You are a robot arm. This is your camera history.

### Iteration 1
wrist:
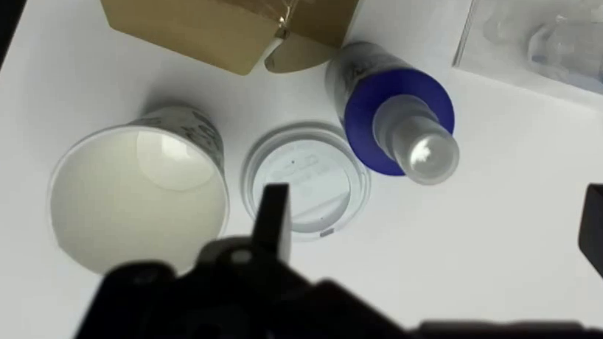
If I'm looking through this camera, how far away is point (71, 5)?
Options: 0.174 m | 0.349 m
0.349 m

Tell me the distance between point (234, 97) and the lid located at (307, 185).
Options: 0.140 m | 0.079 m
0.079 m


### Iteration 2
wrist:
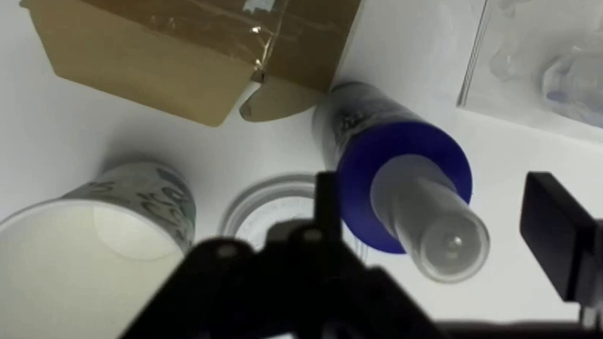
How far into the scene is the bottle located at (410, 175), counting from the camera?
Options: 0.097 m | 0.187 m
0.187 m


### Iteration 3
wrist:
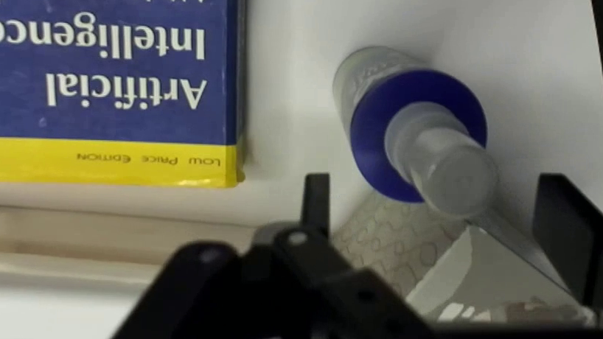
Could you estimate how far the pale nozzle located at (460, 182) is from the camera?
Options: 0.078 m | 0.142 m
0.142 m

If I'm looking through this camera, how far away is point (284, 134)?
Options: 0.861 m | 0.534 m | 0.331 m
0.331 m

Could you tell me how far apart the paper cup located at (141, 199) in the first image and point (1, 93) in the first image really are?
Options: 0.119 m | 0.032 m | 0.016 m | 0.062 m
0.119 m

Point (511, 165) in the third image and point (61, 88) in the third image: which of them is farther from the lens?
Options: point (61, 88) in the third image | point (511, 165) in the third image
point (511, 165) in the third image

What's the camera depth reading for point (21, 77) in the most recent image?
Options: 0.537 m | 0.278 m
0.278 m

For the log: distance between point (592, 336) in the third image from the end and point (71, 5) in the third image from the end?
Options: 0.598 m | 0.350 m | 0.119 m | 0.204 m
0.350 m

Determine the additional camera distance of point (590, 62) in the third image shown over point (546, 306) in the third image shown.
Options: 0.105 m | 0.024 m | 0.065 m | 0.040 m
0.105 m

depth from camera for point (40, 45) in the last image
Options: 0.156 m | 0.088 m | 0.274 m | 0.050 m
0.274 m

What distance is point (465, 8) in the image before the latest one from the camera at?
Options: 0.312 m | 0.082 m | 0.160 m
0.312 m

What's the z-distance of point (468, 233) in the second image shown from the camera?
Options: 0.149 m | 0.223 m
0.149 m

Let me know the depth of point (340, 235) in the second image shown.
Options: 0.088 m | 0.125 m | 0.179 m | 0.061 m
0.125 m

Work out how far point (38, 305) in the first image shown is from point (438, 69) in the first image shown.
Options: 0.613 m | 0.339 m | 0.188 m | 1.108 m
0.339 m

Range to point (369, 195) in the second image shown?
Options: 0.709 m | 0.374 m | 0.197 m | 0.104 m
0.197 m

